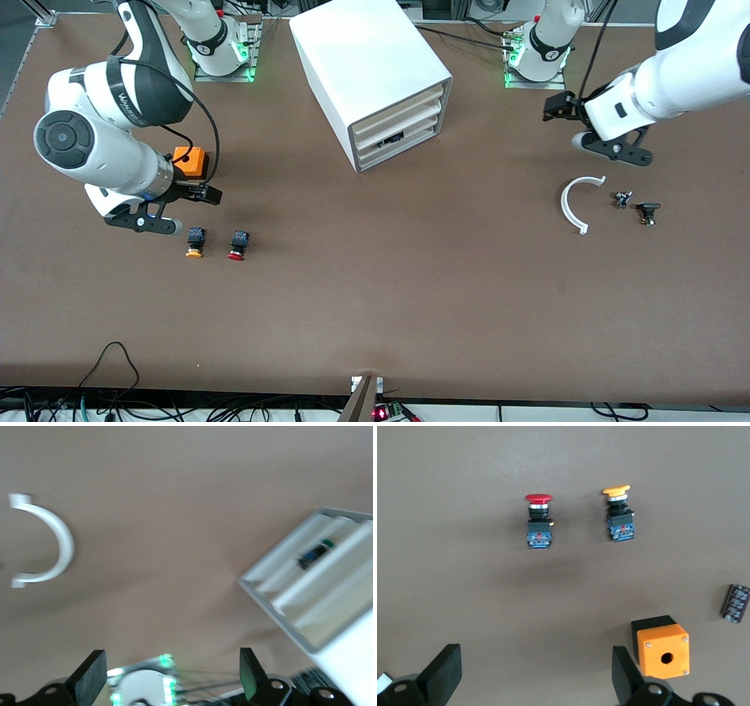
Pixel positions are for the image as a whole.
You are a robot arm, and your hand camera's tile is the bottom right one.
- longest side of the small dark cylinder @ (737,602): 66 mm.
